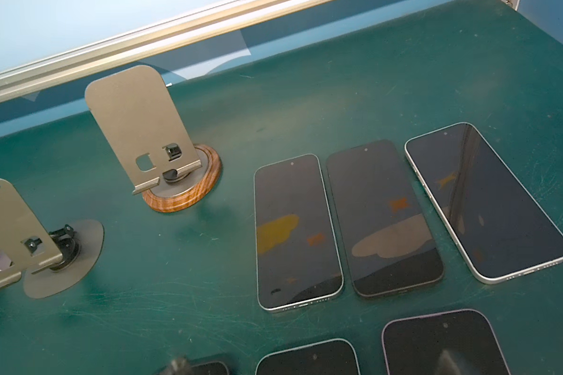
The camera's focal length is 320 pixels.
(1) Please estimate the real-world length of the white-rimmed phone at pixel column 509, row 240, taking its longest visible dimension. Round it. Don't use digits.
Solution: Fifteen centimetres
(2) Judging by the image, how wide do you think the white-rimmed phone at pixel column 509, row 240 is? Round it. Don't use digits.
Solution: Seven centimetres
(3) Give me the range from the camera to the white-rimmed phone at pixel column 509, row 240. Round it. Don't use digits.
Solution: Twenty-four centimetres
